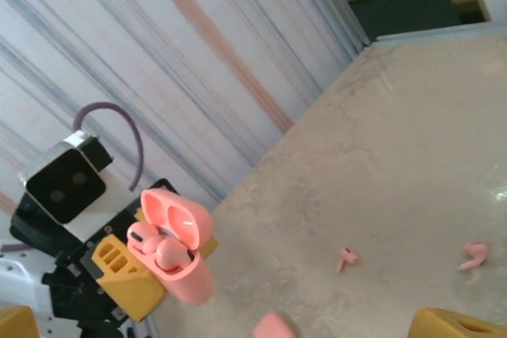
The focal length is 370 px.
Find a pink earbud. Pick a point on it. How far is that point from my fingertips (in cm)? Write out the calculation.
Where the fingertips would meet: pixel (222, 324), depth ≈ 9.4 cm
Pink earbud: pixel (477, 252), depth ≈ 35.4 cm
Forward = object depth − fingertip depth = 35.4 − 9.4 = 26.0 cm
Right of the fingertips ≈ 24.9 cm
Down from the fingertips ≈ 2.5 cm
Total distance = √(forward² + right² + down²) = √(26.0² + 24.9² + 2.5²) = 36.1 cm
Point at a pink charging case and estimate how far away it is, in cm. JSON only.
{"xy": [175, 214], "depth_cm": 18.6}
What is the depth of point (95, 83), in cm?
70.8
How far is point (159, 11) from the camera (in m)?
0.709
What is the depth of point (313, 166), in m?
0.649
